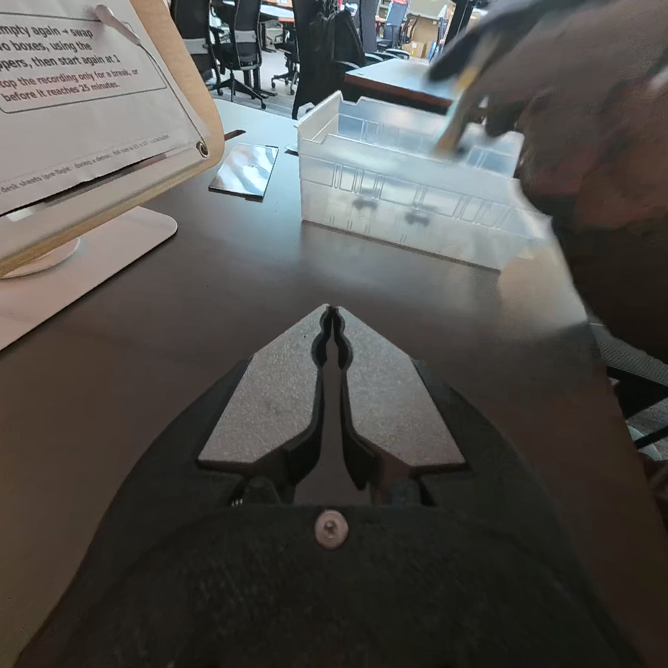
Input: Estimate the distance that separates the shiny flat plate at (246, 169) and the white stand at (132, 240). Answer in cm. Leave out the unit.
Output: 22.7
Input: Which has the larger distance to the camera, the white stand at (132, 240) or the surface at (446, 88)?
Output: surface at (446, 88)
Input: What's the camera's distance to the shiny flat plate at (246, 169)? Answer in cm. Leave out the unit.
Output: 43.2
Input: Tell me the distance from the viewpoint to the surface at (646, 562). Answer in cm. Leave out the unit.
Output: 16.8
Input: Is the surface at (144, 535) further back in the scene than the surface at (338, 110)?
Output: no
